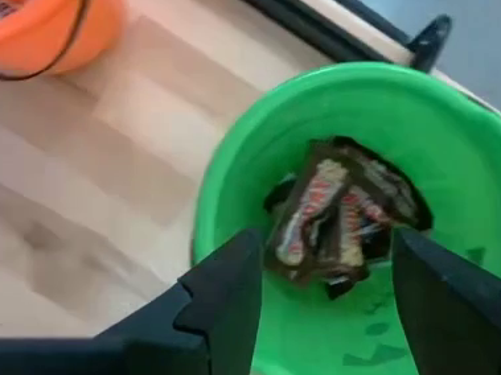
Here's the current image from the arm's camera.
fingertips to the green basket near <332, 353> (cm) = 15.0
